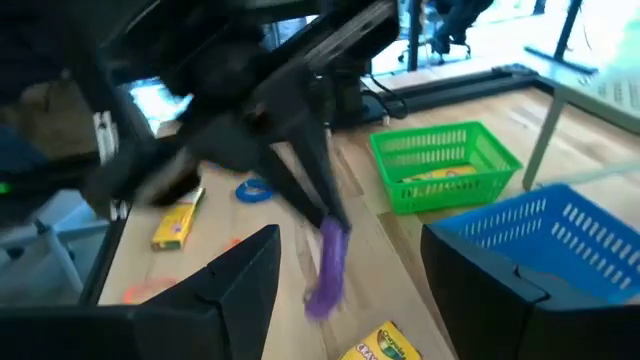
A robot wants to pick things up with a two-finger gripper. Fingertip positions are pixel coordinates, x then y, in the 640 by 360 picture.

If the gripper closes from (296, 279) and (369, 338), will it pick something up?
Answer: Yes

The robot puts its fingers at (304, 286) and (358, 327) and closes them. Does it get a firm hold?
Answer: Yes

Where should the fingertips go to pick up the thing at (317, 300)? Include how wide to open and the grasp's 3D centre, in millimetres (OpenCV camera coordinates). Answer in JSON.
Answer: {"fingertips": [[304, 285], [358, 329]], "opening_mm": 36, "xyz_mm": [2, 61, 156]}

